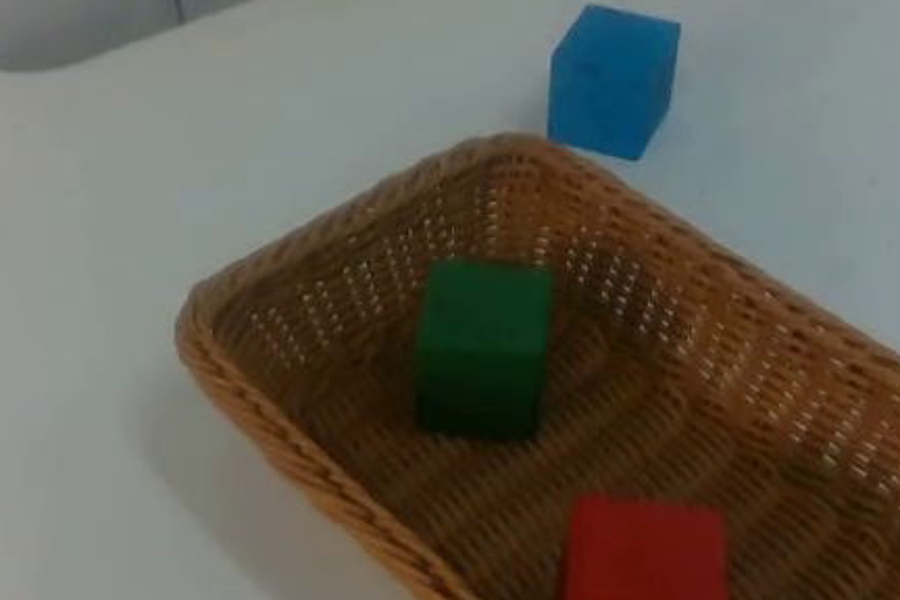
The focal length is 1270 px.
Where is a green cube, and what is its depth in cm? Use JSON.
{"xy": [484, 311], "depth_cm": 48.6}
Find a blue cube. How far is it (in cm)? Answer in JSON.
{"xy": [613, 65], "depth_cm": 61.3}
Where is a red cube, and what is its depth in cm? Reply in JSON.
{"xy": [646, 565], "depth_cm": 40.8}
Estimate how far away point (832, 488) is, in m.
0.485
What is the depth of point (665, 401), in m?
0.525
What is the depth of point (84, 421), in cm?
54.1
